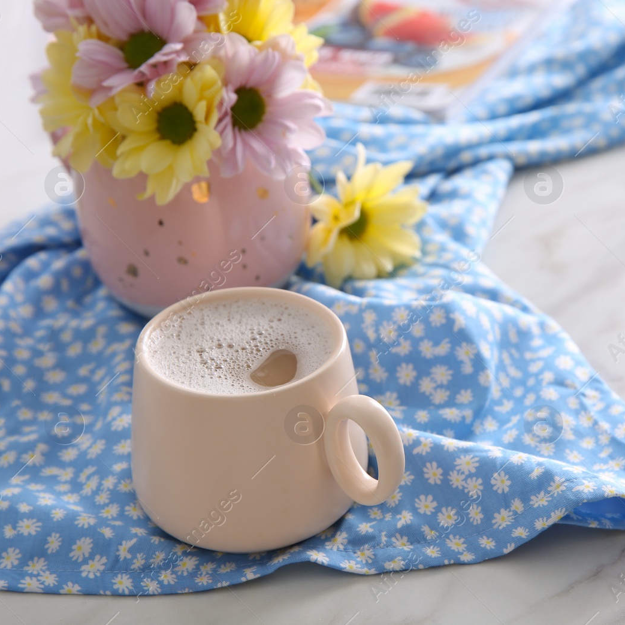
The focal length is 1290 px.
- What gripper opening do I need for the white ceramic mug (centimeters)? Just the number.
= 10.6
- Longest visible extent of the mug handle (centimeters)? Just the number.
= 4.5
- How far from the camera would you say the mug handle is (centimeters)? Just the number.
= 51.5
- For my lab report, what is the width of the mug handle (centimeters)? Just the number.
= 3.0
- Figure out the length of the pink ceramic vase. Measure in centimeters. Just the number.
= 11.1
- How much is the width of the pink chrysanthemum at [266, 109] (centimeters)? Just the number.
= 6.5
